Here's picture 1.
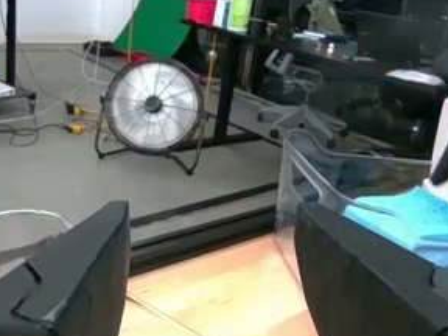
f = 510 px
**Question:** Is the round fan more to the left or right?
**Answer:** Left

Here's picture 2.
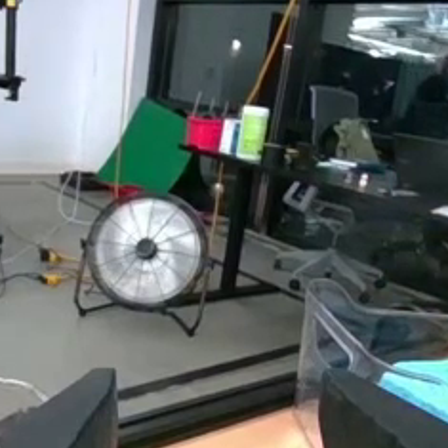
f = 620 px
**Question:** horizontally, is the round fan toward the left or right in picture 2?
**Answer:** Left

